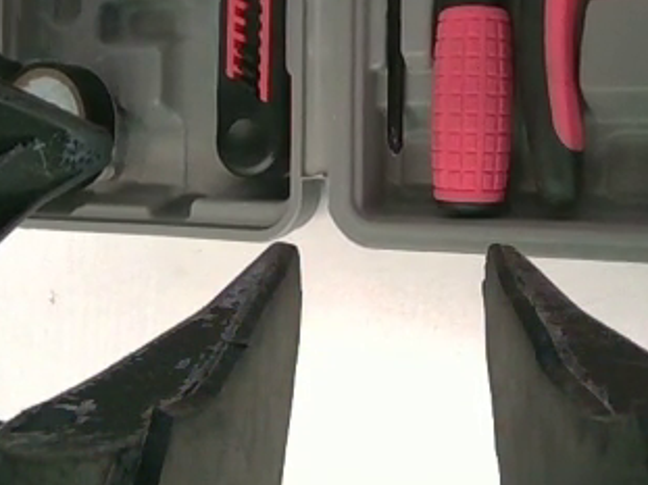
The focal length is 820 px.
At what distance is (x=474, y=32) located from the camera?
211 millimetres

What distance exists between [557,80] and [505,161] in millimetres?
27

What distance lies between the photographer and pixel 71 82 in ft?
0.876

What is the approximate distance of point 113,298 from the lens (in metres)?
0.307

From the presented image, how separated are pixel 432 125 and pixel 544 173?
1.33 inches

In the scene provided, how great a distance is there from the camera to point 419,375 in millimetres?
254

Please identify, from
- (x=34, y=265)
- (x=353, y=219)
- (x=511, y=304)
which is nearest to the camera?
(x=511, y=304)

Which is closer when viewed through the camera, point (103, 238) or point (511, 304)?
point (511, 304)

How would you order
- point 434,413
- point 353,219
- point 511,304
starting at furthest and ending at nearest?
point 434,413 → point 353,219 → point 511,304

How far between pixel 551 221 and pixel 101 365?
0.596 feet

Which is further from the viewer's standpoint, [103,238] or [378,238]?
[103,238]

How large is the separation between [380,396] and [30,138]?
5.08 inches

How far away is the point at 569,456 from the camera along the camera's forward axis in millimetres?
78

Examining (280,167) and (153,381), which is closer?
(153,381)

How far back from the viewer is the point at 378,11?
0.749 ft

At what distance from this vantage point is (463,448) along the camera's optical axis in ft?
0.819

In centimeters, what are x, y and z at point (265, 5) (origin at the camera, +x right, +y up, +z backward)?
(-1.8, 7.2, -24.4)

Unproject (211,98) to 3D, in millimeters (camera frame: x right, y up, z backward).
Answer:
(-37, 48, -272)

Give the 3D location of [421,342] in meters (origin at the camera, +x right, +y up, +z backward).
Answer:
(0.030, -0.030, -0.253)

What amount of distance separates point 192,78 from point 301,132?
0.056m

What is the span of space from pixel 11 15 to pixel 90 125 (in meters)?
0.071

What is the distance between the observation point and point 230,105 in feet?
0.827

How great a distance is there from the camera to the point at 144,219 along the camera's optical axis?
0.883 ft
